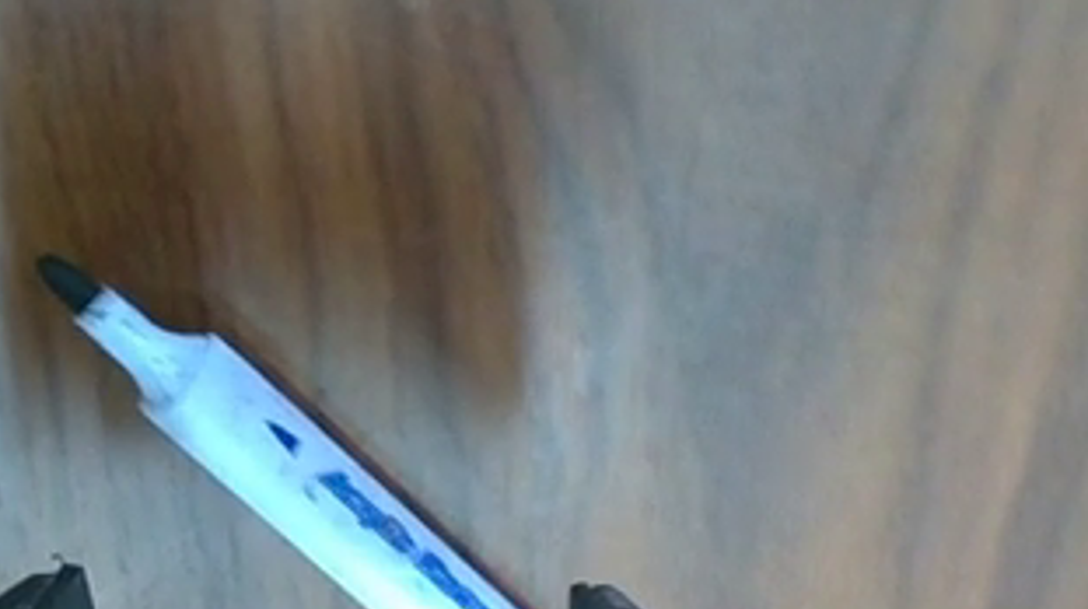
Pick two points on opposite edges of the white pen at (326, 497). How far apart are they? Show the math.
Real size ~ 1.3 cm
Opposite edges: (287, 541), (358, 463)
Size in the image = sqrt((358 - 287)**2 + (541 - 463)**2) = 105 px
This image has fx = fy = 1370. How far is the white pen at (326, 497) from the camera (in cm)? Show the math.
Depth = focal length * real size / size in the image = 1370 * 1.3 / 105 = 17.0 cm
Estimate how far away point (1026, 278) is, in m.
0.17
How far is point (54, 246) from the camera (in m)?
0.16
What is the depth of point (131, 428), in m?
0.17
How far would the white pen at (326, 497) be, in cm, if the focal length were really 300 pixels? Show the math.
Depth = focal length * real size / size in the image = 300 * 1.3 / 105 = 3.7 cm
